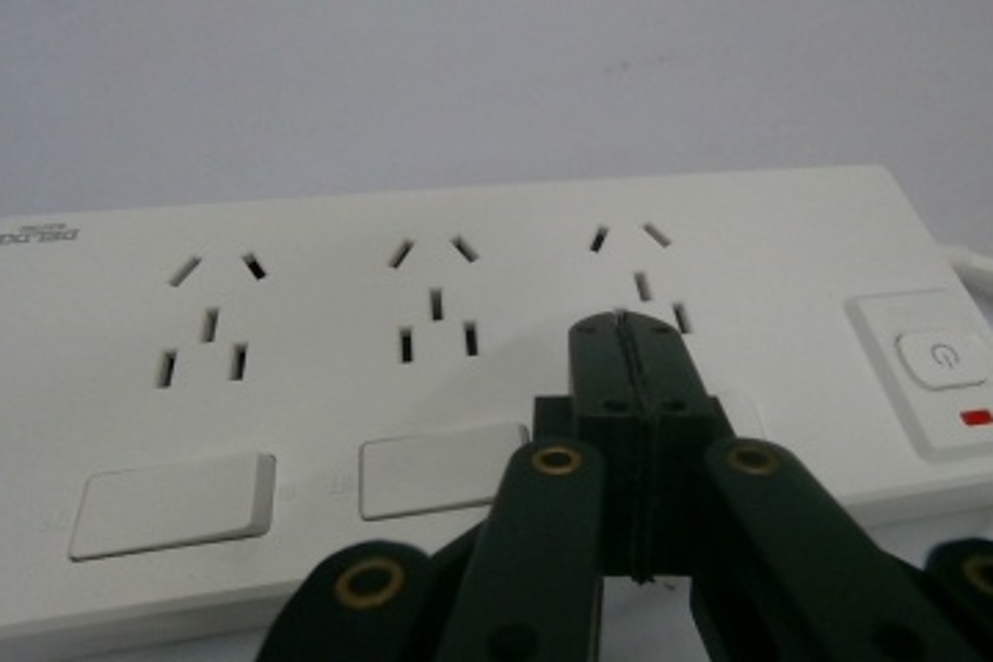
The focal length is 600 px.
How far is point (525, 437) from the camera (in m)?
0.107
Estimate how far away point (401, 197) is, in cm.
13.9
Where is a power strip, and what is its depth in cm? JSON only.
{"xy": [266, 365], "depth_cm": 11.3}
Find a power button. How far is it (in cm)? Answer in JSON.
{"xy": [944, 357], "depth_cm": 12.4}
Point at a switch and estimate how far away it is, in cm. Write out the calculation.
Pixel: (164, 506)
Endpoints: (79, 518), (272, 491)
Apparent size = √((272 - 79)² + (518 - 491)²) = 195 px
True size ≈ 3.0 cm
Depth = focal length × true size / apparent size = 600 × 3.0 / 195 = 9.2 cm
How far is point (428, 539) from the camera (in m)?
0.098
